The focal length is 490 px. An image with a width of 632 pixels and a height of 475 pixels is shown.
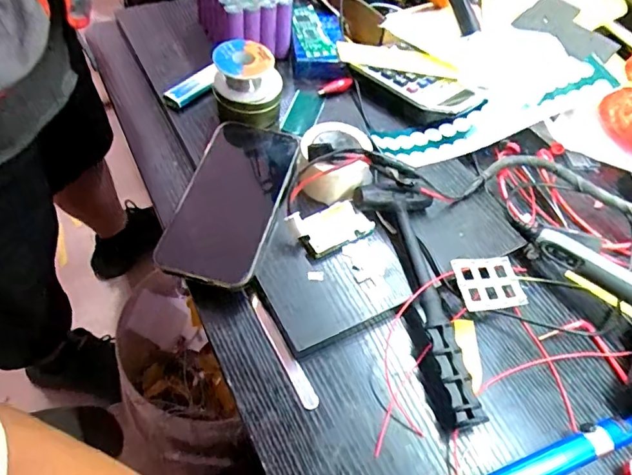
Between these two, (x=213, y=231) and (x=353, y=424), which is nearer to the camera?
(x=353, y=424)

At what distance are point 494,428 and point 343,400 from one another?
113 mm

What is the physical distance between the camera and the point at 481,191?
0.465 m

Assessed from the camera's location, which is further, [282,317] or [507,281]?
[507,281]

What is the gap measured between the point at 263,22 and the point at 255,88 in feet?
0.364

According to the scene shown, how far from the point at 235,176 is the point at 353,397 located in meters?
0.300

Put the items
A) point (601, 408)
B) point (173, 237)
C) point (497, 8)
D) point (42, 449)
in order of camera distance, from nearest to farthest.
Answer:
point (42, 449) < point (601, 408) < point (497, 8) < point (173, 237)

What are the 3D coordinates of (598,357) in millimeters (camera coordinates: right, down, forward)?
(228, 97, 397)

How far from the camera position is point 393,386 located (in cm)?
36.4

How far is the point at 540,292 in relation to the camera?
43.4cm

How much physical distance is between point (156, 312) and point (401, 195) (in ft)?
1.641

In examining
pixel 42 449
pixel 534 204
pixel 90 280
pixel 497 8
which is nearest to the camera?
pixel 42 449

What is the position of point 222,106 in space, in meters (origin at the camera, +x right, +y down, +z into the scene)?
(-0.089, -0.126, 0.471)

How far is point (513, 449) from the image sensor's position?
1.160 feet

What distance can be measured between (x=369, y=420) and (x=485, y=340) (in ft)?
0.401

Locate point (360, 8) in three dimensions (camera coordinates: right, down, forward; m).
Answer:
(0.055, -0.283, 0.608)

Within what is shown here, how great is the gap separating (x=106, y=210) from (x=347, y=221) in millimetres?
778

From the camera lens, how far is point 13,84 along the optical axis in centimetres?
38.8

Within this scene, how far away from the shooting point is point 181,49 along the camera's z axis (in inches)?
24.62

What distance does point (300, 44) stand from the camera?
539 mm

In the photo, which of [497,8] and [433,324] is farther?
[497,8]

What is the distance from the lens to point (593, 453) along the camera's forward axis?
1.105 ft

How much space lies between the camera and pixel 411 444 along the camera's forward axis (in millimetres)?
344
